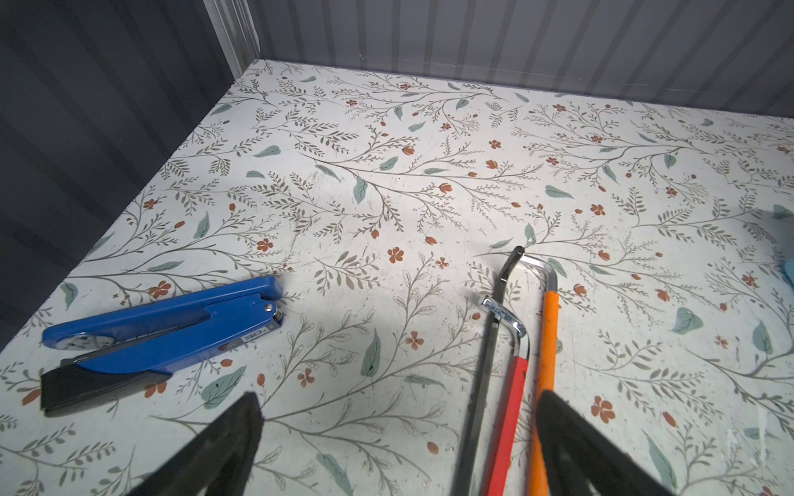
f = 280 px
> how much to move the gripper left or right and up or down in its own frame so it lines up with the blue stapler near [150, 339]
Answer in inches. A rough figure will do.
It's 7 in to the left and 2 in down.
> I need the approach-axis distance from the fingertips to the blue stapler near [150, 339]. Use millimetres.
90 mm more.
